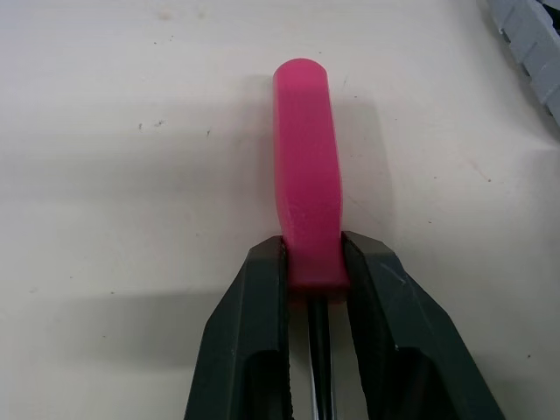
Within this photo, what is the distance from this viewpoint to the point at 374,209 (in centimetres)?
11.3

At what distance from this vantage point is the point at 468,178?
4.82 inches

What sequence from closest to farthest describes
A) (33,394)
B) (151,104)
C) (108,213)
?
(33,394), (108,213), (151,104)

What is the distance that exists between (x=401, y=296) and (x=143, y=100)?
115mm

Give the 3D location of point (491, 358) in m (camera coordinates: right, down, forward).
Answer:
(0.057, 0.040, 0.093)

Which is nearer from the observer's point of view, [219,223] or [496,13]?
[219,223]

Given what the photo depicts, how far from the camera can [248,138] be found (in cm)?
12.2

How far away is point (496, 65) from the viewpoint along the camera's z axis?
150 millimetres

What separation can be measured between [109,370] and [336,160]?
83 mm

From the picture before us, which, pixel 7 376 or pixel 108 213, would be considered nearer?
pixel 7 376

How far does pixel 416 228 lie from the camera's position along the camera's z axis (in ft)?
0.364

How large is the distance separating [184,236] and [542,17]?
0.164 meters

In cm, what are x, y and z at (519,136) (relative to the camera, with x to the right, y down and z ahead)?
(9.2, -3.0, 13.2)

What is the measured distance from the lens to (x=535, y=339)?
0.096 meters

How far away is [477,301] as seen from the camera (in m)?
0.100

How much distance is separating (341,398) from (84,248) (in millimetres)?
83

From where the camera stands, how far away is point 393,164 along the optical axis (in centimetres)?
12.3

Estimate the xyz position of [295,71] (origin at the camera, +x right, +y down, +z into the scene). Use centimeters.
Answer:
(0.4, -4.9, 11.8)

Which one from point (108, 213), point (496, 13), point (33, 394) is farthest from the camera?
point (496, 13)

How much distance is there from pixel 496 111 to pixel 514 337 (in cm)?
9.0

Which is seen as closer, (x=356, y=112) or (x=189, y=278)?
(x=189, y=278)

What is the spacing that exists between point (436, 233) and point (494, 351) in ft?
0.121

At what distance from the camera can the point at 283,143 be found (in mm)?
104
